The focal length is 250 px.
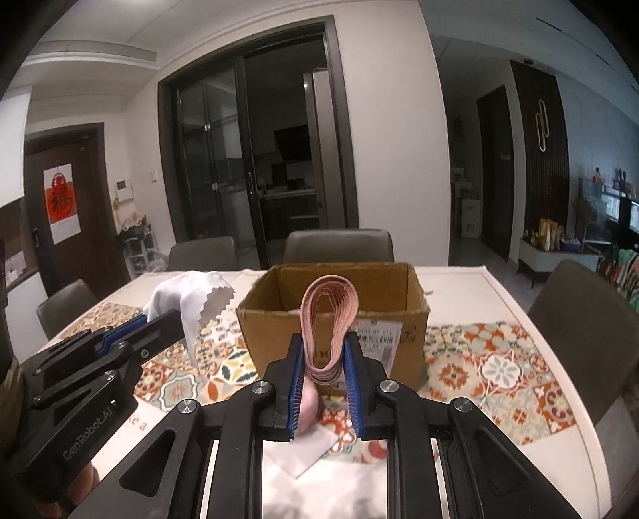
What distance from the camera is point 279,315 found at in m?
0.276

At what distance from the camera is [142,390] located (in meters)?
0.333

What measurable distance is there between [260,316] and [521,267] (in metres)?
2.700

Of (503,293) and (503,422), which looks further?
(503,293)

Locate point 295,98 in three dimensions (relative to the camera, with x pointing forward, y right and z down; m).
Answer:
(2.902, -0.400, -2.565)

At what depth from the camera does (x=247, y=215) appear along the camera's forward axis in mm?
1767

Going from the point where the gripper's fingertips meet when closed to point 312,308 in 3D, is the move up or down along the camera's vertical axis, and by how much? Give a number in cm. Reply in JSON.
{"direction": "up", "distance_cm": 1.8}

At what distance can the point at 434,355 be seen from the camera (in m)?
0.373

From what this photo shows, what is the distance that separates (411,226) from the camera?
1.424m

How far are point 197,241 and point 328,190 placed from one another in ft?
3.301

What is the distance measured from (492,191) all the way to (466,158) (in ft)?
2.436

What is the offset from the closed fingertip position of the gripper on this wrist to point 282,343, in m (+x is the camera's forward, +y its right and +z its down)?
(0.165, -0.052, 0.048)

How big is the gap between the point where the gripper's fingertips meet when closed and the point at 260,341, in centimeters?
19.6

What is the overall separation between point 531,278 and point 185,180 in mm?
3325

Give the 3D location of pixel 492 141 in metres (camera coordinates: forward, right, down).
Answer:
(2.208, 2.129, -1.685)

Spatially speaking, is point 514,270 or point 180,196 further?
point 514,270

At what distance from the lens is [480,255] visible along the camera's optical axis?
256.5cm

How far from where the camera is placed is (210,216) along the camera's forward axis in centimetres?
182.6

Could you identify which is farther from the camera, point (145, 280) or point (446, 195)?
point (446, 195)

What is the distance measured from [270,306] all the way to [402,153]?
4.167 feet

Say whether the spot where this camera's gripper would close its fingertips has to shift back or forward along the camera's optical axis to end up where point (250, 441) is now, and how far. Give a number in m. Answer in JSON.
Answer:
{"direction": "back", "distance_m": 0.077}

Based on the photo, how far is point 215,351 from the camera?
1.460 ft

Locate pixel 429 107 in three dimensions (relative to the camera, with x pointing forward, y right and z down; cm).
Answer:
(109.3, 62.1, -97.4)

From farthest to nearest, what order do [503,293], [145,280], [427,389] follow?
1. [145,280]
2. [503,293]
3. [427,389]

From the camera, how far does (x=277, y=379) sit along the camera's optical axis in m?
0.082

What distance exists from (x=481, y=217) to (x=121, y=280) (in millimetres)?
4370

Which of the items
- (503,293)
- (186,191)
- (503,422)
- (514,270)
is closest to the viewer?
(503,422)
